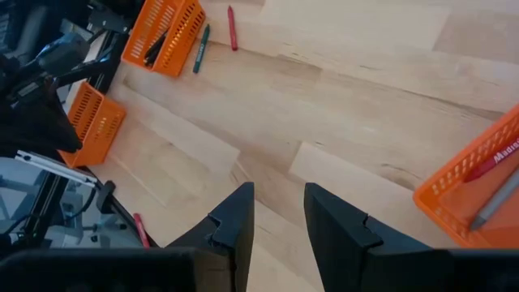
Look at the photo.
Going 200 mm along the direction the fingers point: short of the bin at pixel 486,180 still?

No

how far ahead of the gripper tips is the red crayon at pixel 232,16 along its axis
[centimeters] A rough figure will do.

38 cm from the fingertips.

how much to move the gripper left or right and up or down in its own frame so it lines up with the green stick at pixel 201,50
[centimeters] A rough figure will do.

It's 11 cm left and 5 cm up in the gripper's frame.

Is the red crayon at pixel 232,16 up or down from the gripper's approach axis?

For pointing at the red crayon at pixel 232,16, the required vertical shift in the tool frame is up.

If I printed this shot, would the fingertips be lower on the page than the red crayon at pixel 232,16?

Yes.

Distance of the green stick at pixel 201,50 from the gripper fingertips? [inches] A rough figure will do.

16 in.

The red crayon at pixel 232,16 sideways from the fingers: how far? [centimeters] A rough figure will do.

Probably 5 cm left.

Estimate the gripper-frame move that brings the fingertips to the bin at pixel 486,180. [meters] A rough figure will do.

Using the gripper's own axes, the move from the fingertips to the bin at pixel 486,180 is 0.18 m right, 0.05 m down and 0.10 m forward.

